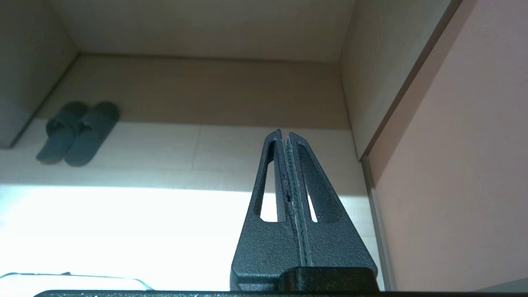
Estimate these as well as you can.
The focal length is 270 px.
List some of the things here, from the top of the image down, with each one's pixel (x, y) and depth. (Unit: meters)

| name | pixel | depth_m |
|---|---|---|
| gray slipper | [92, 129] | 0.888 |
| gray slipper | [60, 129] | 0.895 |

